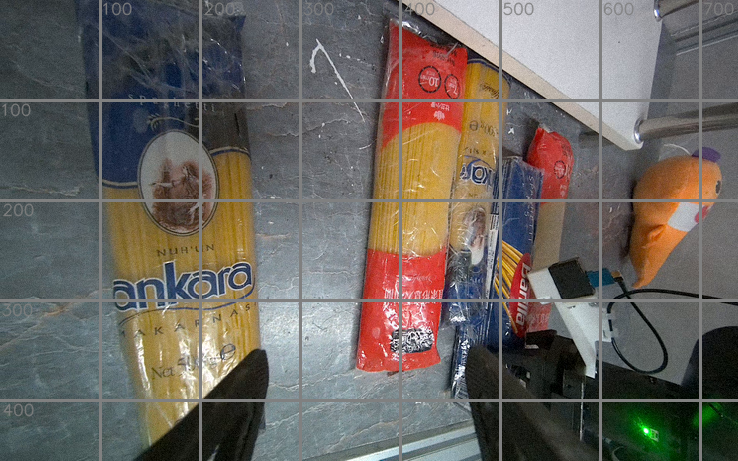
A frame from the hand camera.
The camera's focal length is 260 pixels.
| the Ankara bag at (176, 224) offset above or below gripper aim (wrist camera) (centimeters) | 2 up |
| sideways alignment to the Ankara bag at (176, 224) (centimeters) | 11 left |
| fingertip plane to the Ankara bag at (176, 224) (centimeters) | 7 |
